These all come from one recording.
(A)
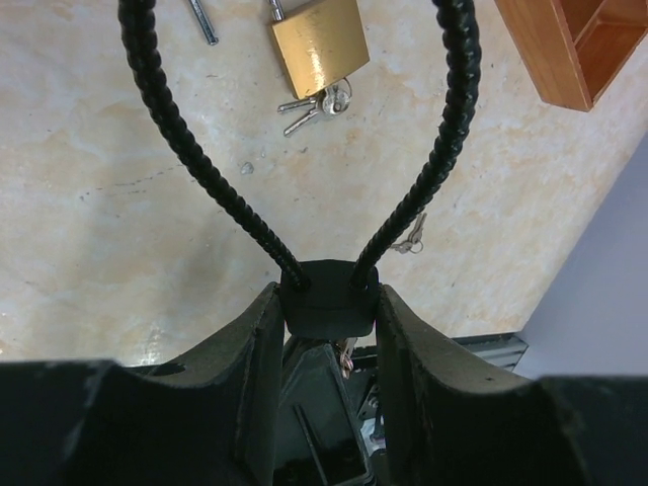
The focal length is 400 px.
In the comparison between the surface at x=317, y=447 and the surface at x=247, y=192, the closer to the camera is the surface at x=317, y=447.
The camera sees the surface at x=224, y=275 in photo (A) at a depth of 293 millimeters.
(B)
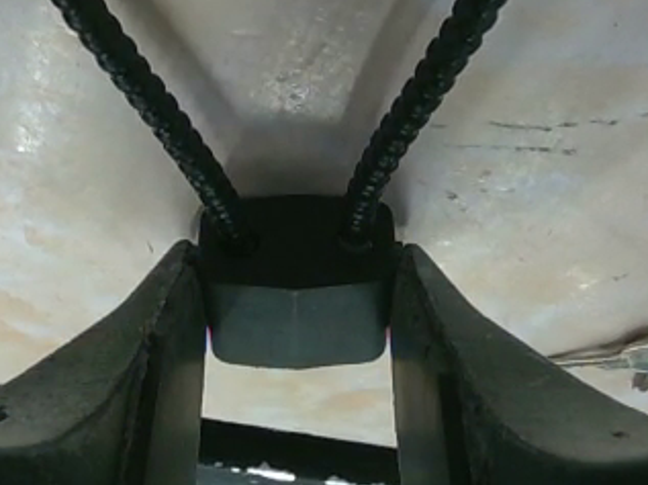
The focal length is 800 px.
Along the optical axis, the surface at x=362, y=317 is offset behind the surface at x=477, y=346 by 41 millimeters.
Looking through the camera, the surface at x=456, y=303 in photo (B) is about 114 millimeters away.
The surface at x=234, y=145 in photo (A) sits 249 millimeters from the camera.
